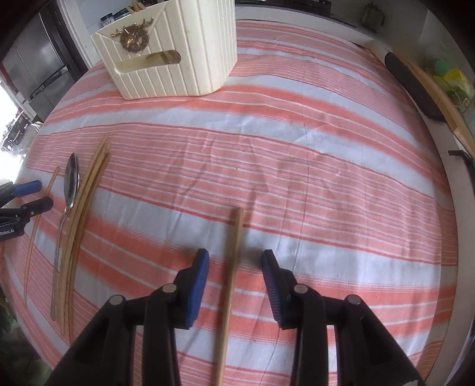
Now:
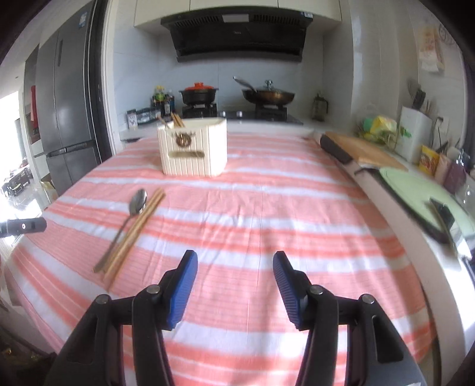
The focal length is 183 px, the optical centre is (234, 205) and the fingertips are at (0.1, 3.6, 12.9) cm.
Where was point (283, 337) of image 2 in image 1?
out of view
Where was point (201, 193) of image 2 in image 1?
[172, 142]
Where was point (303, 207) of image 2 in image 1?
[383, 206]
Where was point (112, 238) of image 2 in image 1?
[53, 260]
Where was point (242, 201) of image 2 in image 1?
[261, 174]
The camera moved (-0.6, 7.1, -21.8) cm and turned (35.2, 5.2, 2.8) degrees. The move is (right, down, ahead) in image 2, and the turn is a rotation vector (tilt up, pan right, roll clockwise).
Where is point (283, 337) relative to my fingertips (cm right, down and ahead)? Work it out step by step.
In image 1: out of view, so can't triangulate
Depth by eye: about 14.6 cm
Right of the camera: about 5.0 cm
Down from the camera: about 13.5 cm
From the fingertips = (right, down, depth) - fingertips = (5.0, 13.5, 14.6) - (0.1, 3.6, 12.9) = (4.9, 9.9, 1.7) cm
Between the fingers? no
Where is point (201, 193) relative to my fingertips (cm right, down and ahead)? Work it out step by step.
In image 1: (172, 142)
Lens distortion: small
With the camera's turn undone = (172, 142) rotated by (-35.2, -5.2, -2.8) degrees = (153, 262)
Shift in y = 262 - 193 = 69 px
Pixels from centre = 262 - 205 = 57 px
Depth = (focal length * move down - pixels from centre * move ahead) / shift = (183 * 7.1 - 57 * (-21.8)) / 69 = (1299.3 - (-1242.6)) / 69 = 2541.9 / 69 = 36.8 cm
Right of the camera = (x - centre x) * depth / focal length = (201 - 234) * 36.8 / 183 = -6.6 cm
Down from the camera = (y - centre y) * depth / focal length = (193 - 205) * 36.8 / 183 = -2.4 cm
From the fingertips = (right, down, depth) - fingertips = (-6.6, -2.4, 36.8) - (0.1, 3.6, 12.9) = (-6.7, -6.0, 23.9) cm
Between the fingers? no
